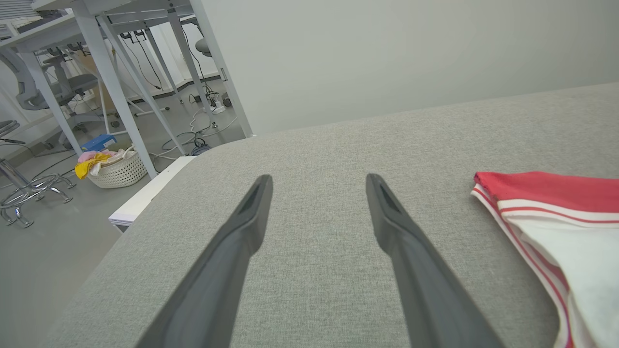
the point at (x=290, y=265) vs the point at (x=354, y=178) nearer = point at (x=290, y=265)
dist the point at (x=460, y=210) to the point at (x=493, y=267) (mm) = 56
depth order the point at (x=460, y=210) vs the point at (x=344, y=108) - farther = point at (x=344, y=108)
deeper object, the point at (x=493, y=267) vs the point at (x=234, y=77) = point at (x=234, y=77)
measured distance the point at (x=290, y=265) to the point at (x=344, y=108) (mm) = 541
